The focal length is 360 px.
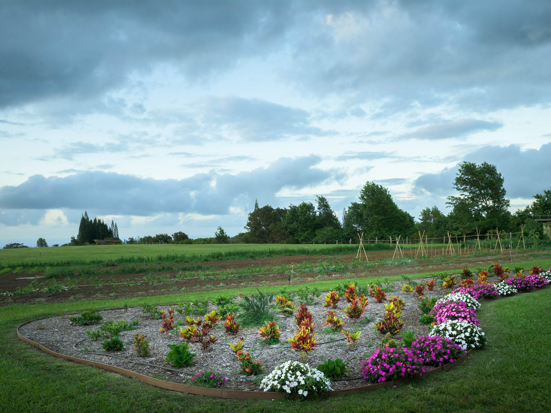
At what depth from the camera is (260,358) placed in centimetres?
552

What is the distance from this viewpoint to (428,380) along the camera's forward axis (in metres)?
4.53

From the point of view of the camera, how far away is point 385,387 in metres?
4.41

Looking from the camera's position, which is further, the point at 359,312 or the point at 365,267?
the point at 365,267

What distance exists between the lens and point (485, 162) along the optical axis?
4690cm

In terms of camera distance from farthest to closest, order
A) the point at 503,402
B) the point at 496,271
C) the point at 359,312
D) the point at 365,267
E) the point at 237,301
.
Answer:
the point at 365,267 > the point at 496,271 > the point at 237,301 > the point at 359,312 > the point at 503,402

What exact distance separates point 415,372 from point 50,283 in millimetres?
15434

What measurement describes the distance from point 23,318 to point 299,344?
24.3 feet

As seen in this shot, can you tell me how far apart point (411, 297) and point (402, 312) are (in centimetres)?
166

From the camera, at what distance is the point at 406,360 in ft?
14.8

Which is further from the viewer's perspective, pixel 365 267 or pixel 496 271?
pixel 365 267

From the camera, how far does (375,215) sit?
58139mm

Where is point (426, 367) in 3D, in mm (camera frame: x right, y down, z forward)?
(2091, 2230, 4924)

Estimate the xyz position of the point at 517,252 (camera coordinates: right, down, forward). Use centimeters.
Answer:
(1707, 325, 2497)

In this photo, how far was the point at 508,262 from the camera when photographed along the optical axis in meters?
18.4

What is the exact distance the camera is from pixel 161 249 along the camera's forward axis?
39.3 m

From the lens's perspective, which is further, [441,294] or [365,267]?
[365,267]

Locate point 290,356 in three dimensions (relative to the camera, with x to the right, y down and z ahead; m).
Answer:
(0.23, 2.33, 5.56)

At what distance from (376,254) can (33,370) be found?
2737 centimetres

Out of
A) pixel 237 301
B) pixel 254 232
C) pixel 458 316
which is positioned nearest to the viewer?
pixel 458 316

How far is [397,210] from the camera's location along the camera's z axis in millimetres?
62987

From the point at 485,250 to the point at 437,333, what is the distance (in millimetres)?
24615

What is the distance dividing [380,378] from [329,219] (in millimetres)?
63644
